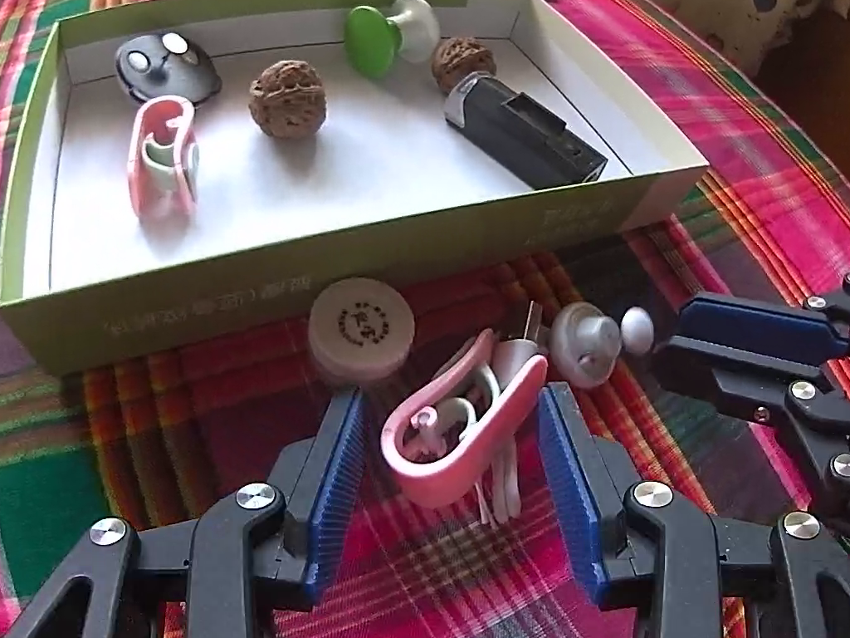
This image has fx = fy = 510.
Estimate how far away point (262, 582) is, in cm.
6.2
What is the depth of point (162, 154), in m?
0.147
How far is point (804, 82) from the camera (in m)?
0.790
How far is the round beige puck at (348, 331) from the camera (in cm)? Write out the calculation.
Actual size ≈ 2.7 cm
Edges: (307, 331), (415, 331)
Apparent size = 415 - 307 = 108 px
Depth = focal length × actual size / apparent size = 510 × 2.7 / 108 = 12.8 cm
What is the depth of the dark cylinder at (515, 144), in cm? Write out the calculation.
Actual size ≈ 3.0 cm
Edges: (500, 165), (545, 106)
Apparent size = √((545 - 500)² + (165 - 106)²) = 74 px
Depth = focal length × actual size / apparent size = 510 × 3.0 / 74 = 20.7 cm
